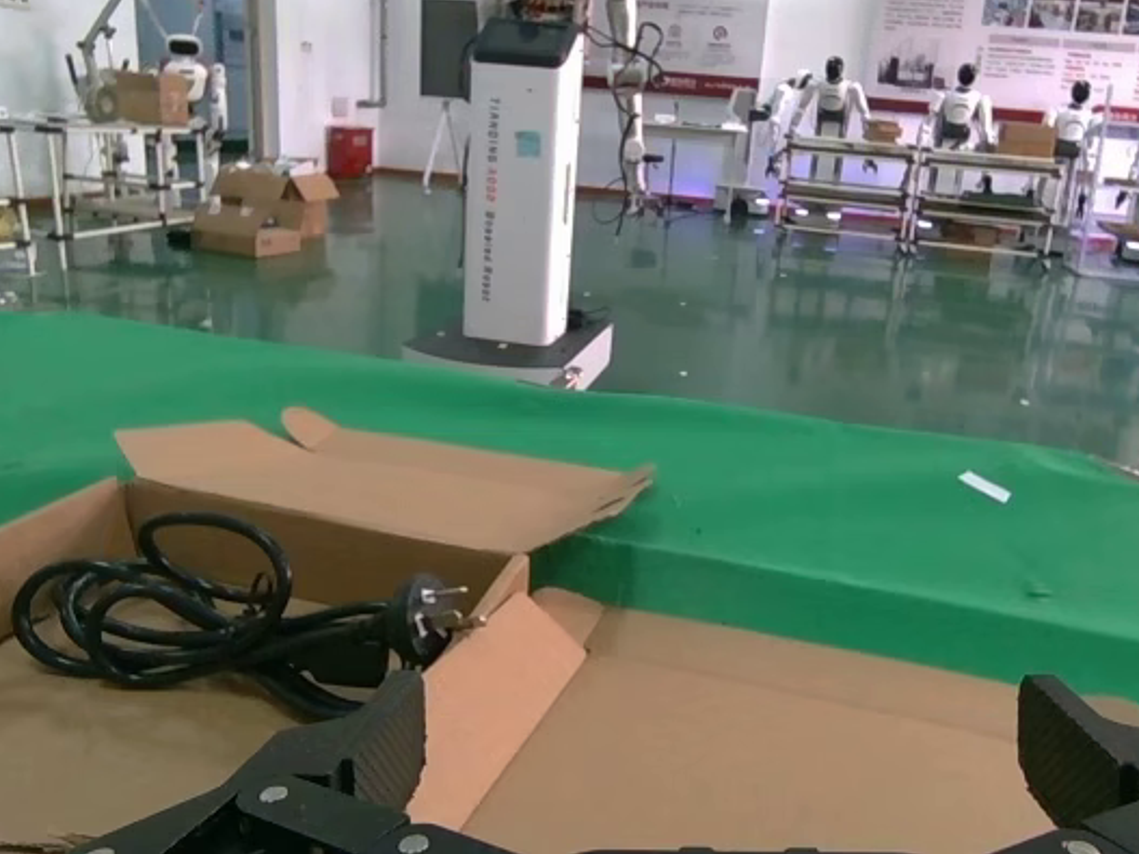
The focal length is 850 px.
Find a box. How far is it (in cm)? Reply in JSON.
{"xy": [1021, 141], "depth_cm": 573.0}
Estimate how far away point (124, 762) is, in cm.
34.9
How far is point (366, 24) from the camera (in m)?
6.855
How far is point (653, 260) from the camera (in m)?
5.084
